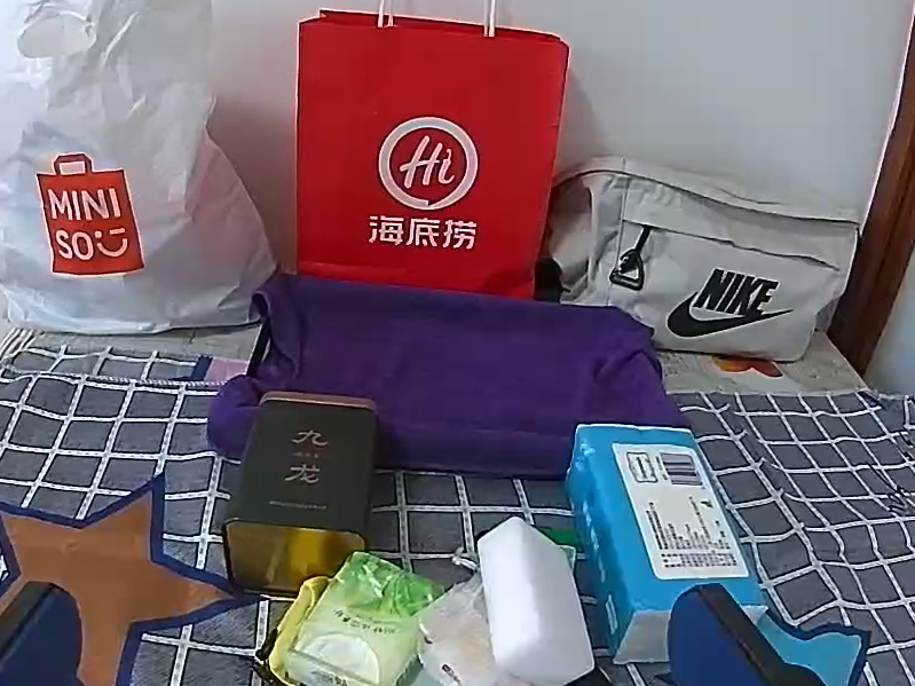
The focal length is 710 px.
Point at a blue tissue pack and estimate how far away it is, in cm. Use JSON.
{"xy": [659, 533], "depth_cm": 38.5}
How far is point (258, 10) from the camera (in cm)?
61.2
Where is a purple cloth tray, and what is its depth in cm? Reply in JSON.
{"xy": [458, 372], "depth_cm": 60.1}
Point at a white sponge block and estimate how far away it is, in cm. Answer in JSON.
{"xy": [533, 601], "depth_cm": 32.7}
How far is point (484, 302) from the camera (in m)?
0.646
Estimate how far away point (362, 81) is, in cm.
54.7
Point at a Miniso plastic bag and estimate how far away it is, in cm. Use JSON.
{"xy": [103, 178], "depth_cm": 49.3}
